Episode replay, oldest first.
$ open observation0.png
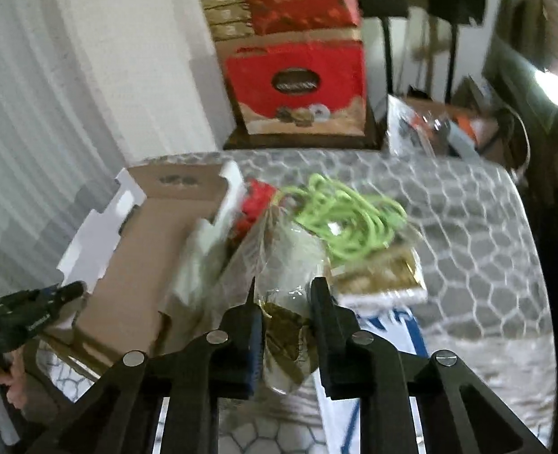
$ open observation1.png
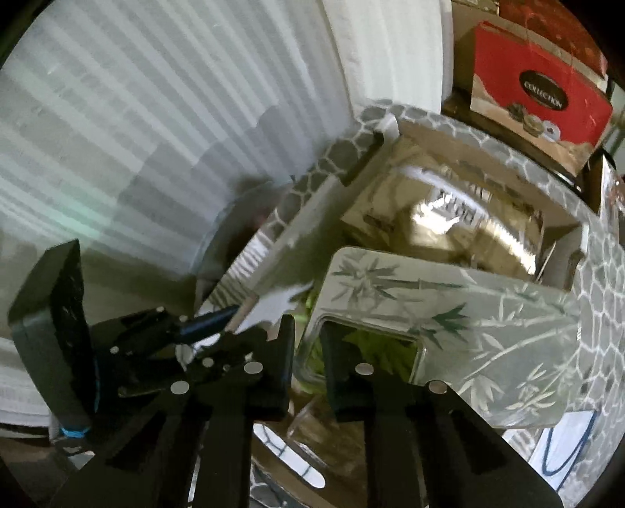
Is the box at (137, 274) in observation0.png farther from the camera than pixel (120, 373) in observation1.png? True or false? True.
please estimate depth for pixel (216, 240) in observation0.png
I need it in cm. 25.8 cm.
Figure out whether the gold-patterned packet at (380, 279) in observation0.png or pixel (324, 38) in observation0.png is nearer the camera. The gold-patterned packet at (380, 279) in observation0.png.
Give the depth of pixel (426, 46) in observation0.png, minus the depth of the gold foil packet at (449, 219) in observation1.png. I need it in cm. 64.2 cm.
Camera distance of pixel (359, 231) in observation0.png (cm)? 24.3 cm.
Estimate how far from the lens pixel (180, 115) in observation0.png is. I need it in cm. 54.5 cm.
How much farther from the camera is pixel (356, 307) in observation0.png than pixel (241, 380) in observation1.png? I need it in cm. 14.5 cm.
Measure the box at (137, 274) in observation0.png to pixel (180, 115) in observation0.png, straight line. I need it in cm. 39.1 cm.
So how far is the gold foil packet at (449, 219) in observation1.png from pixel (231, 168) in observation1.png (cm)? 38.5 cm.
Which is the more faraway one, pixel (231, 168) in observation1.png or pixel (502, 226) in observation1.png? Pixel (231, 168) in observation1.png.
